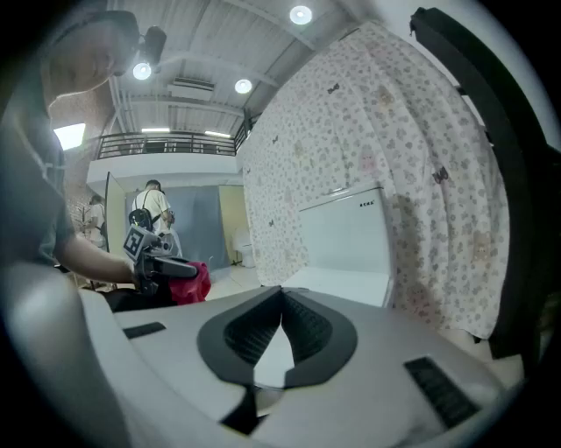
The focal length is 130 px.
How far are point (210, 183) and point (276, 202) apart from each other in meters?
2.912

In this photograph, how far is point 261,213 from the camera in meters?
1.360

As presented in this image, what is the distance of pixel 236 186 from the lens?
287.9cm

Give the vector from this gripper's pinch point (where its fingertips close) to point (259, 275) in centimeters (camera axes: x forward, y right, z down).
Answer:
(148.4, -26.6, 61.7)

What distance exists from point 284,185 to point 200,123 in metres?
5.063

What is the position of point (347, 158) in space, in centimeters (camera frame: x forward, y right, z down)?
(61.7, 34.7, -33.4)

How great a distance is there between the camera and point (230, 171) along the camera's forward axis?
11.450 feet

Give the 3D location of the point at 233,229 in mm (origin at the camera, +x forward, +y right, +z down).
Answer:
(2716, -1017, 162)

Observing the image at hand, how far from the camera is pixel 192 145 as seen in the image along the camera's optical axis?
3.073 meters

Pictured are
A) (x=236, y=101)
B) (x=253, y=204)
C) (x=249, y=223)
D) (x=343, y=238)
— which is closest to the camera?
(x=343, y=238)

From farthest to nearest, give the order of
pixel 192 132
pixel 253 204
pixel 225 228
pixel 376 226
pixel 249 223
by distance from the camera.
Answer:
1. pixel 192 132
2. pixel 225 228
3. pixel 249 223
4. pixel 253 204
5. pixel 376 226

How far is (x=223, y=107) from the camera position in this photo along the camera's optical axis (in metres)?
3.615

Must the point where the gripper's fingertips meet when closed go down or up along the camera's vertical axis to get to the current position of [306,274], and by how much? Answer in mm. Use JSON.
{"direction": "down", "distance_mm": 162}

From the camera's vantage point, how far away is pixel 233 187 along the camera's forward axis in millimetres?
2845

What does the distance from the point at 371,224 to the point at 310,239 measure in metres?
0.268

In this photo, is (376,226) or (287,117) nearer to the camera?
(376,226)

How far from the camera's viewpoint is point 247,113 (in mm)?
3304

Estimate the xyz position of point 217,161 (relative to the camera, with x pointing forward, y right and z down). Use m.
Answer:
(3.332, -1.792, -1.710)

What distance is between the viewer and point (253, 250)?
64.06 inches

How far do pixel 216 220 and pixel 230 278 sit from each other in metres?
1.245

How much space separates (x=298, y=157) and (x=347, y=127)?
1.240 feet

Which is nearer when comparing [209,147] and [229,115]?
[209,147]

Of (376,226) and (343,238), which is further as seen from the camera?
(343,238)

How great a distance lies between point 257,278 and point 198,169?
3.133 metres

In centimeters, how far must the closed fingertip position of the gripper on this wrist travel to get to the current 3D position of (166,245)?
33.4

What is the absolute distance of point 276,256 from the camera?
4.083 ft

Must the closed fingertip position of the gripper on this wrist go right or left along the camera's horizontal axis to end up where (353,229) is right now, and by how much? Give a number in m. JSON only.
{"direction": "right", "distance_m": 0.259}
